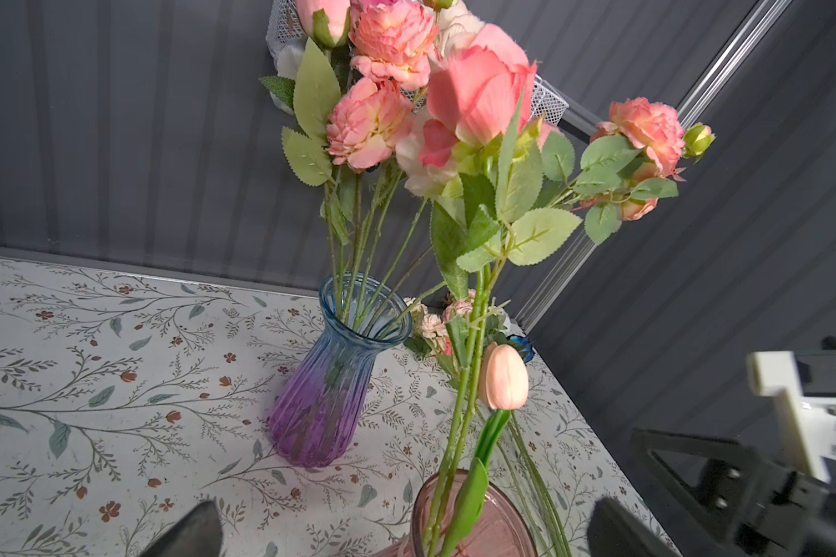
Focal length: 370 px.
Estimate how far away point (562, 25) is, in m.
0.579
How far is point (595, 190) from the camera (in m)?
0.350
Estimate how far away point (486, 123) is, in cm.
21.4
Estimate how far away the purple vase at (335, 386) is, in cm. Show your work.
Real size ≈ 22.2 cm
Edges: (304, 466), (377, 282)
Size in the image = √((377 - 304)² + (466 - 282)²) = 198 px
Distance from the camera = focal length × real size / size in the image = 370 × 22.2 / 198 = 41.5 cm
